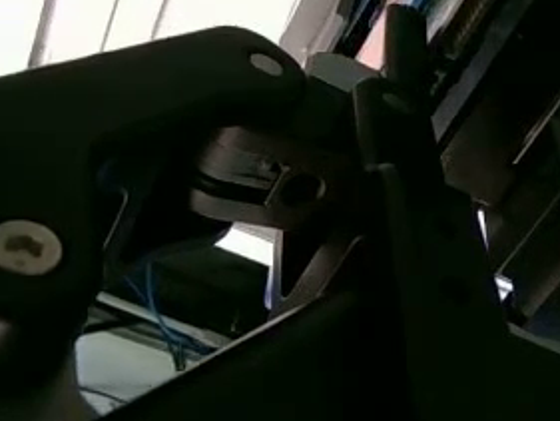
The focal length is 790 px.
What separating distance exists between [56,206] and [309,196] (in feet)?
0.150

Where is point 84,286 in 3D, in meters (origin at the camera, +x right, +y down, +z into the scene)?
(-0.017, 0.006, 0.073)

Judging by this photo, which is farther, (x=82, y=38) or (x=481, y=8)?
(x=82, y=38)

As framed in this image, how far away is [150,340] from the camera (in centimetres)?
142.4

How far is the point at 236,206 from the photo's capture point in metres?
0.115

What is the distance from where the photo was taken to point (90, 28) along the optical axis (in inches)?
12.05

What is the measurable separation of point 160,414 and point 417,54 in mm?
83

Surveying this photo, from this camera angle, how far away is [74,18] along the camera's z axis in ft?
0.999

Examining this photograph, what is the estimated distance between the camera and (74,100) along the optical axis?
0.091 metres

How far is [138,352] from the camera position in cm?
144.3

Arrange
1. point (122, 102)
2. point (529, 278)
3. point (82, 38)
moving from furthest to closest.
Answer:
point (82, 38)
point (529, 278)
point (122, 102)

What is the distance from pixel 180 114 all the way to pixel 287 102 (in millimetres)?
18

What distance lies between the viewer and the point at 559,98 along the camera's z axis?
0.126 metres

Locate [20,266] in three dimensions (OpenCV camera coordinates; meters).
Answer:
(-0.022, 0.005, 0.072)

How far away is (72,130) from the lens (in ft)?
0.286

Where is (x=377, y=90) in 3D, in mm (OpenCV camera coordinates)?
(14, -18, 116)

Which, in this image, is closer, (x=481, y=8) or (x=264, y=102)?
(x=264, y=102)

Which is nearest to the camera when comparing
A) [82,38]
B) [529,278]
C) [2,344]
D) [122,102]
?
[2,344]

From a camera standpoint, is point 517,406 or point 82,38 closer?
point 517,406

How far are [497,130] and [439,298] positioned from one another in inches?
2.23

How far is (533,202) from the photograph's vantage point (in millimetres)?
126

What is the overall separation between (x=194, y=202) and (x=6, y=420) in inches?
1.82
